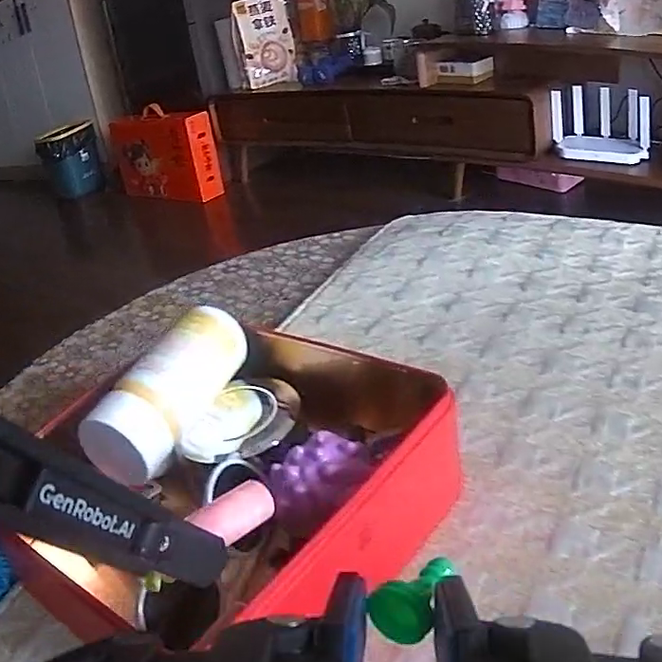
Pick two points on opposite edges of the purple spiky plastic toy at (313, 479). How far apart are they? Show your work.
Actual size ≈ 4.8 cm
Edge pixels: (276, 517), (352, 440)
Size in the image = sqrt((352 - 276)^2 + (517 - 440)^2) = 108 px
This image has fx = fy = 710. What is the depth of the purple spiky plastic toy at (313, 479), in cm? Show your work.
Depth = focal length * actual size / size in the image = 710 * 4.8 / 108 = 31.6 cm
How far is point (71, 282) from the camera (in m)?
1.954
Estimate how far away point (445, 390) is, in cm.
32.6
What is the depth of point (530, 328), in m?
0.476
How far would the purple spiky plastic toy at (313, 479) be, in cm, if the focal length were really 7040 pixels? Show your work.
Depth = focal length * actual size / size in the image = 7040 * 4.8 / 108 = 312.9 cm
